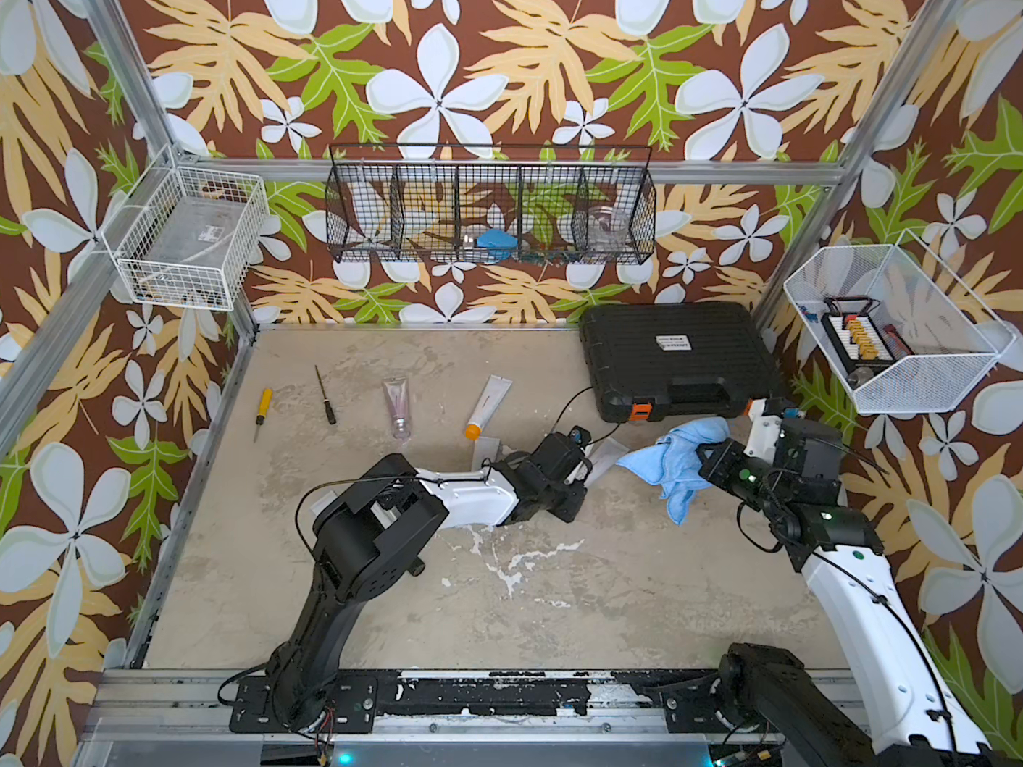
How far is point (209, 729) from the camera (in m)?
0.75
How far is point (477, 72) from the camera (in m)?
0.84
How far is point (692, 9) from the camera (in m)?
0.77
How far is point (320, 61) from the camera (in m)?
0.82
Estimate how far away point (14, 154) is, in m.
0.63
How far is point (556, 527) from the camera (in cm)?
92.9
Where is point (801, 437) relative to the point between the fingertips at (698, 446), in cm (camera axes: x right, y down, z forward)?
2.9, -3.6, -21.2
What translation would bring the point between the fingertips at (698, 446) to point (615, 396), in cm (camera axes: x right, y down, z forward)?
-7.5, -7.1, 19.6
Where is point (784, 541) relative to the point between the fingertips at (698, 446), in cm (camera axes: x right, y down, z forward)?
-0.9, 7.2, -24.4
